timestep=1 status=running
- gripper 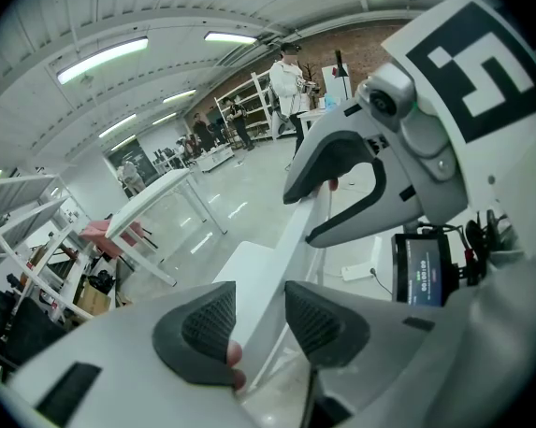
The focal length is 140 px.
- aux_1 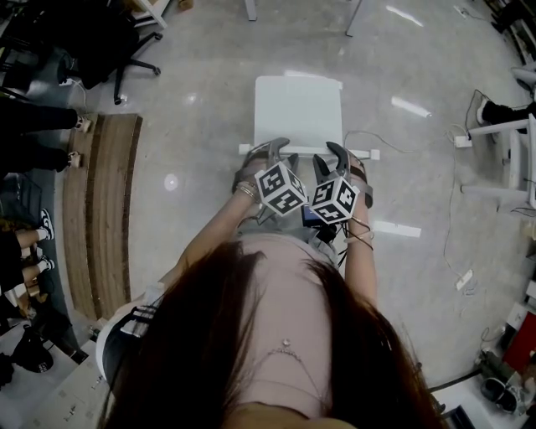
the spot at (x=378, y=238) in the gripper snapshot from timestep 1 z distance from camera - 928 millimeters
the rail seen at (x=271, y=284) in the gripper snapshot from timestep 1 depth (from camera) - 114 millimeters
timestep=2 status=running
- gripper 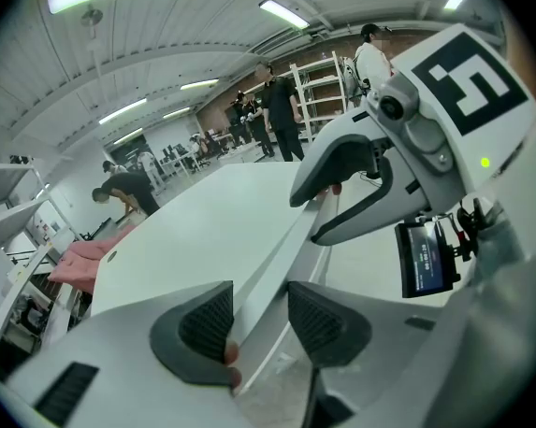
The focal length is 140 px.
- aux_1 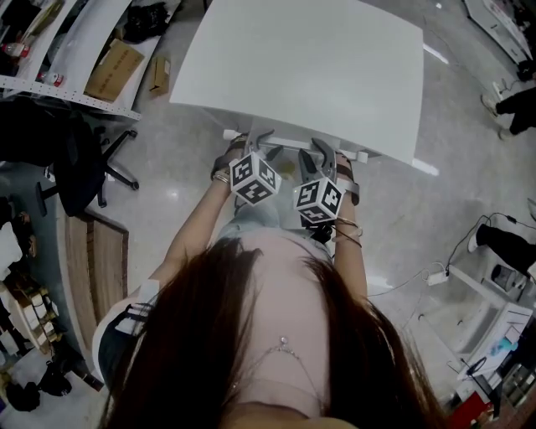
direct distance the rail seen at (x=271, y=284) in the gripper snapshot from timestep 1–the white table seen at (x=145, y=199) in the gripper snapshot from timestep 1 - 1161 millimeters
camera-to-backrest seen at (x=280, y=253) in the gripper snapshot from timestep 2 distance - 117 millimeters
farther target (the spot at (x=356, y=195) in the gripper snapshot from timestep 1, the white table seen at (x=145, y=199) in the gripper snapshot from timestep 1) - the spot at (x=356, y=195) in the gripper snapshot from timestep 1
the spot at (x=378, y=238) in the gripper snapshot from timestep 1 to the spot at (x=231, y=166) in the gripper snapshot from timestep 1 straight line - 3225 millimeters
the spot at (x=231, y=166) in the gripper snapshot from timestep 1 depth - 3285 millimeters
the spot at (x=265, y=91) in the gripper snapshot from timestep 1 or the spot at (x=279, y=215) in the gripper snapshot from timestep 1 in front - the spot at (x=279, y=215) in the gripper snapshot from timestep 1
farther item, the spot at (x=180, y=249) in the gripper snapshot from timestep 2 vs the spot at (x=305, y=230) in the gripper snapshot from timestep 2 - the spot at (x=180, y=249) in the gripper snapshot from timestep 2
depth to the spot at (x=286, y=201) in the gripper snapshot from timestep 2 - 327 millimeters
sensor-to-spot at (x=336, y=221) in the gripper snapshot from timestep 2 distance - 110 millimeters
